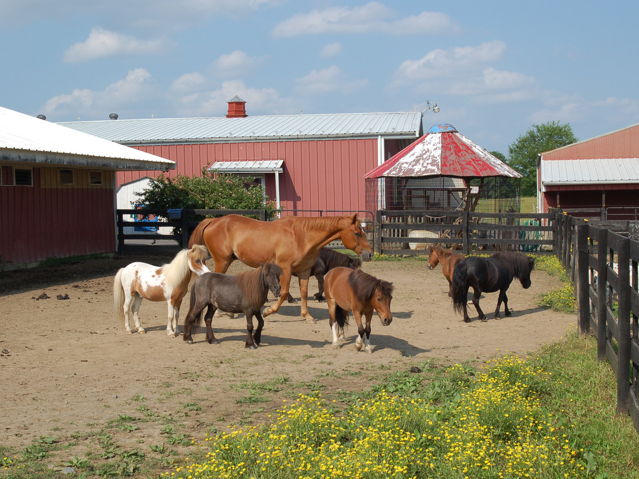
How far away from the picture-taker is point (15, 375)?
615 cm

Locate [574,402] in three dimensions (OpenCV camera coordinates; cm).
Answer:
(209, 133, 486)

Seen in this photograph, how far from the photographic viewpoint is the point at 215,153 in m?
24.2

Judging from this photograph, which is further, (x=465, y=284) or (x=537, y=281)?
(x=537, y=281)

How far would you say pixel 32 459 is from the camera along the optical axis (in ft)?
13.2

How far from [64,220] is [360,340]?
10.8 meters

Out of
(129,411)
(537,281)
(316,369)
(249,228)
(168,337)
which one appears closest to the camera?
(129,411)

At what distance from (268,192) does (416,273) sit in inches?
415

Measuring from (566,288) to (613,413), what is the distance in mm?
6495

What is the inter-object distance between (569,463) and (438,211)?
14.9 metres

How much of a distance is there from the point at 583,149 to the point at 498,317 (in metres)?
24.9

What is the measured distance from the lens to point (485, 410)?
449 cm

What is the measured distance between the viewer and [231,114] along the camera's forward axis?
100 feet

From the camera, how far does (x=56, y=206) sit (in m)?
15.1

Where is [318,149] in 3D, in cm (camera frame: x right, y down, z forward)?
(-2, -352, 2311)

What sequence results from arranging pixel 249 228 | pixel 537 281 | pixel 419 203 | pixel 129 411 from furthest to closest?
1. pixel 419 203
2. pixel 537 281
3. pixel 249 228
4. pixel 129 411

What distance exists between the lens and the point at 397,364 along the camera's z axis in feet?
22.2

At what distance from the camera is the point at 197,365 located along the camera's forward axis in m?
6.66

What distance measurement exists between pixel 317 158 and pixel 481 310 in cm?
1446

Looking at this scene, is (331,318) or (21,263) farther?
(21,263)

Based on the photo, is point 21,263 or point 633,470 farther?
point 21,263

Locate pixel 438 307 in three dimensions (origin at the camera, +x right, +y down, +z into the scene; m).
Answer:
(2.08, 1.18, 10.35)

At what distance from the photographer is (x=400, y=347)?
759 cm
